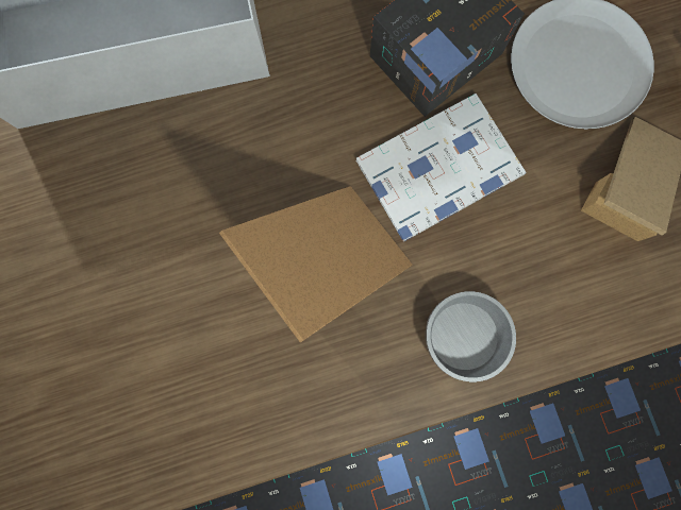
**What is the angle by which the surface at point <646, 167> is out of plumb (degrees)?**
roughly 67°

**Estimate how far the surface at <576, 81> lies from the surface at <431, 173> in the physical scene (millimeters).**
roughly 229 mm

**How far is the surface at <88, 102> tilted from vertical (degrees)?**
roughly 0°

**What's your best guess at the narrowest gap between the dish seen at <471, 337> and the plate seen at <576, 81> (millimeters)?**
roughly 242 mm

